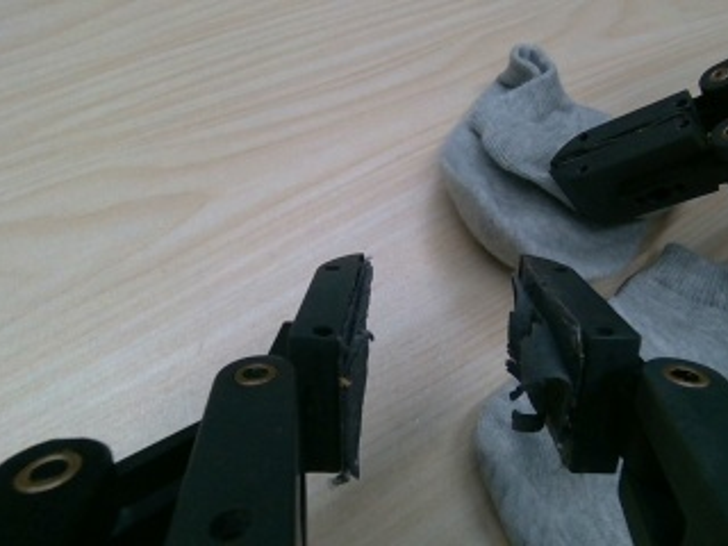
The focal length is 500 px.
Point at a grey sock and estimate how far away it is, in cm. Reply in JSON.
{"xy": [526, 119], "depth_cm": 17.5}
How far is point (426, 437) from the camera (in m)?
0.13
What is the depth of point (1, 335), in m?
0.13
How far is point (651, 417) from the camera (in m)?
0.07
